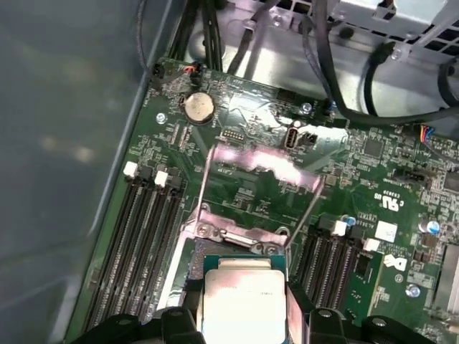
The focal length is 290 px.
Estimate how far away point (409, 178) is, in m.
0.189
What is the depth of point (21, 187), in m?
0.114
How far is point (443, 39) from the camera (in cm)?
19.5
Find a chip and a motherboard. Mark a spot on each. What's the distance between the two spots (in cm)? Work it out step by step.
Chip: at (452, 179), depth ≈ 19.3 cm
Motherboard: at (371, 250), depth ≈ 17.1 cm
Gap in the image plane ≈ 8.0 cm
Depth gap = 19.3 - 17.1 = 2.2 cm
Total distance = sqrt(gap in the image plane^2 + depth gap^2) = sqrt(8.0^2 + 2.2^2) = 8.3 cm
